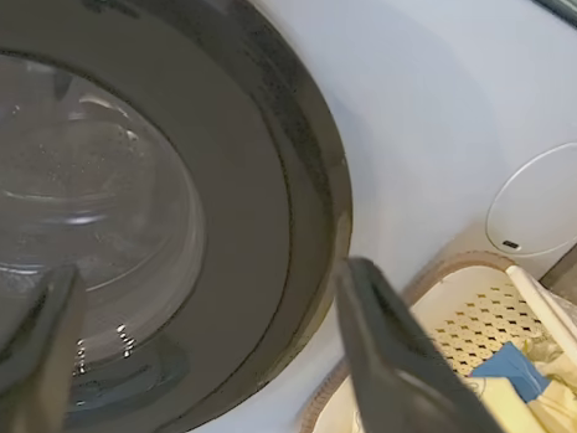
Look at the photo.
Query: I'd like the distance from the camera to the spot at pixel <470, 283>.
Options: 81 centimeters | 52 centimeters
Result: 52 centimeters
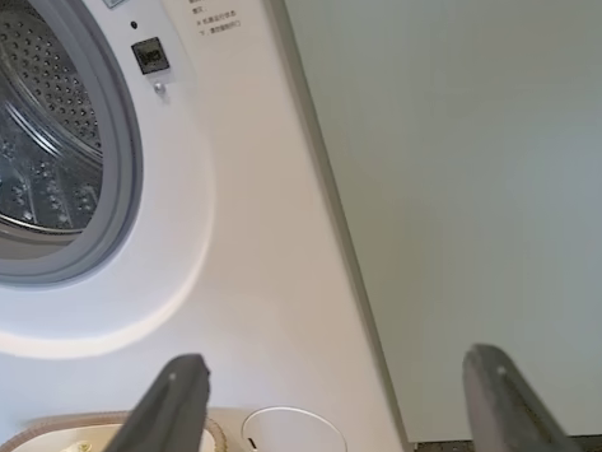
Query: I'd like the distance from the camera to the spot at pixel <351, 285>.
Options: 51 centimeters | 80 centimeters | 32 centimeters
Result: 51 centimeters
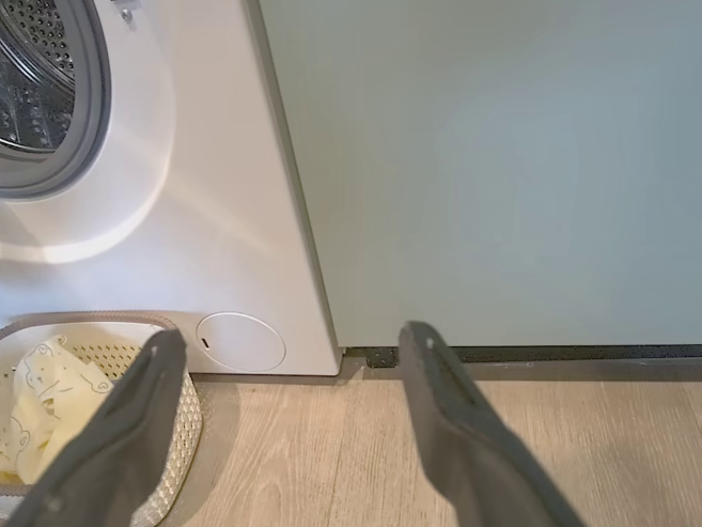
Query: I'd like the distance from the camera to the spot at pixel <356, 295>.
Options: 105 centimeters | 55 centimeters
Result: 55 centimeters
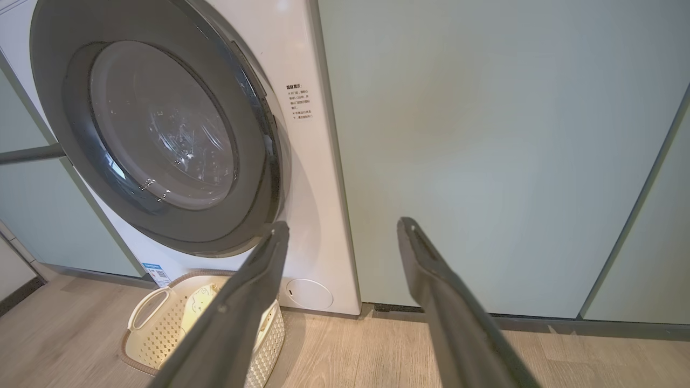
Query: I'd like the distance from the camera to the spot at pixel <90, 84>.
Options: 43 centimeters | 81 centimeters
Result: 43 centimeters
